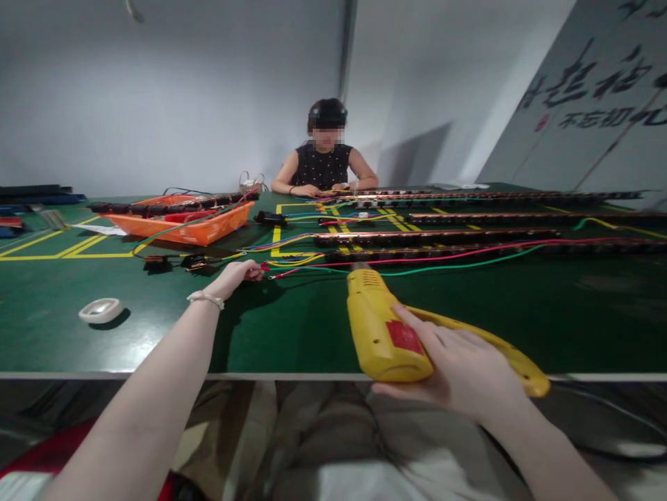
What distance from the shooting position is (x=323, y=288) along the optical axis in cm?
42.5

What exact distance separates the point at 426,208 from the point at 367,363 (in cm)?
87.2

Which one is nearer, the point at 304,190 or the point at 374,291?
the point at 374,291

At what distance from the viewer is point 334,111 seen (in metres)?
1.076

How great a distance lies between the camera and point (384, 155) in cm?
278.5

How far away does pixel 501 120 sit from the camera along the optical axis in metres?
2.838

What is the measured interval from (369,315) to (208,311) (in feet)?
0.720

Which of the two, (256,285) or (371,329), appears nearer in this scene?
(371,329)

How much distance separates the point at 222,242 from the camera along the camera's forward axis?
0.577 meters

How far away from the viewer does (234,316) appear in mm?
330

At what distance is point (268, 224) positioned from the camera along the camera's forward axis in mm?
733

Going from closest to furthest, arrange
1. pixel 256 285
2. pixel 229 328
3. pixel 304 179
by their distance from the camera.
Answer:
pixel 229 328 < pixel 256 285 < pixel 304 179

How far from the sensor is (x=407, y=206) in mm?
953

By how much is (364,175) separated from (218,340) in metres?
1.299

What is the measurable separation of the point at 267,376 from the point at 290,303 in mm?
144

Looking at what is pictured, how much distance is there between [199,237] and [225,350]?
1.281 ft

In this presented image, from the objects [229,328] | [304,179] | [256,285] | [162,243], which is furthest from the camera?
[304,179]

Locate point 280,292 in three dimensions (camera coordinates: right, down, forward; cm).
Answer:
(-10.0, 10.4, 40.3)

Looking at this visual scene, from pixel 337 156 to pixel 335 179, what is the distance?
0.155 metres

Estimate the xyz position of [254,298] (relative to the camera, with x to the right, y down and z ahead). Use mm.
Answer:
(-140, 114, 377)

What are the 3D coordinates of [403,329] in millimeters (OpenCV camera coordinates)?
(72, 113, 264)

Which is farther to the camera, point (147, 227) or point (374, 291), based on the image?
point (147, 227)

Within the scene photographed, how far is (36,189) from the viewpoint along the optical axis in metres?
0.830
